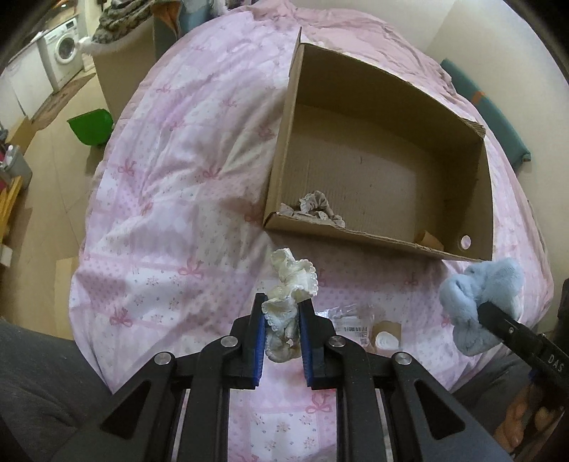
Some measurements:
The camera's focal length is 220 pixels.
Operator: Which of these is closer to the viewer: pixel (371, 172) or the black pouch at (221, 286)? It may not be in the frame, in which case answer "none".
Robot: none
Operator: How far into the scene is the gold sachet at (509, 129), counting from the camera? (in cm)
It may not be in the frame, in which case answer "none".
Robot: none
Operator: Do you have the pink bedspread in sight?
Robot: Yep
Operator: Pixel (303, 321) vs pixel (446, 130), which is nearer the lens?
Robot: Pixel (303, 321)
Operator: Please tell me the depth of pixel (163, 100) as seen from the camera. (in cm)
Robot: 22.9 centimetres
